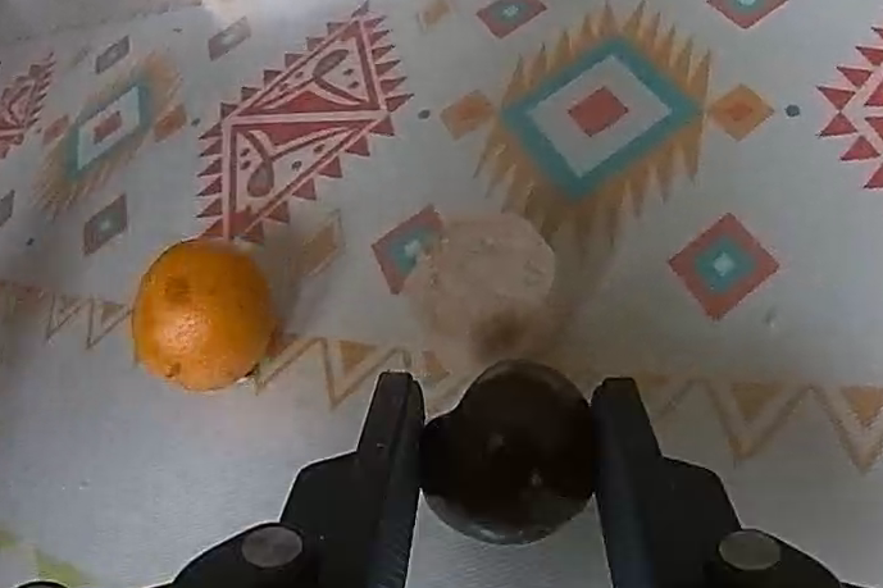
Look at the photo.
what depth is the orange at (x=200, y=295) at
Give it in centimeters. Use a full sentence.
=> The orange at (x=200, y=295) is at a depth of 15.6 cm.
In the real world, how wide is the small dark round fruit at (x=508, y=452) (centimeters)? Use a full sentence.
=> The width across the small dark round fruit at (x=508, y=452) works out to 2.8 cm.
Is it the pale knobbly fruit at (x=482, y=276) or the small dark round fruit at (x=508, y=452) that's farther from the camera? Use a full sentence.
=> In terms of distance to the camera, between the pale knobbly fruit at (x=482, y=276) and the small dark round fruit at (x=508, y=452) the larger belongs to the pale knobbly fruit.
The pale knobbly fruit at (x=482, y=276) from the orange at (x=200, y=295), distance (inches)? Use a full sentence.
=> The straight-line distance between the pale knobbly fruit at (x=482, y=276) and the orange at (x=200, y=295) is 2.4 in.
